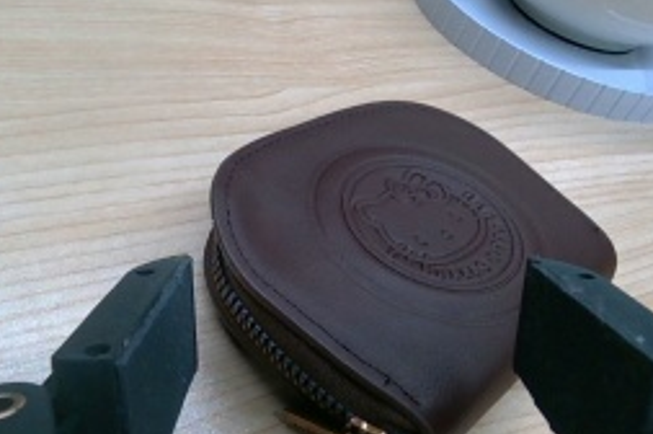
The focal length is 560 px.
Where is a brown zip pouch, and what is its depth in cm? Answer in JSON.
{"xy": [385, 215], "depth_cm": 14.3}
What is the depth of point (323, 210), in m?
0.138
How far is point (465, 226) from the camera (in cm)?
14.8
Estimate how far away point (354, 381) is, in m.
0.112
